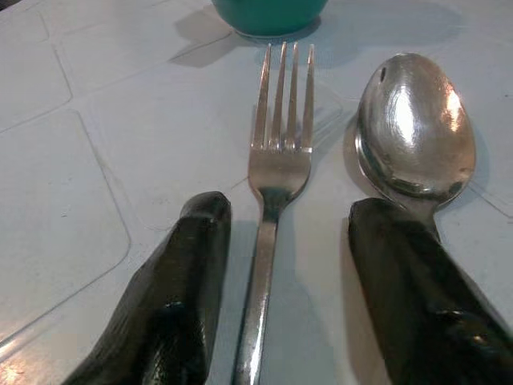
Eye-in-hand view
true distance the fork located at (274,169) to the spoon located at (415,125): 0.05 meters.
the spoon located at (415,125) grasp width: 0.05 meters.
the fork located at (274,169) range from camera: 0.12 meters.
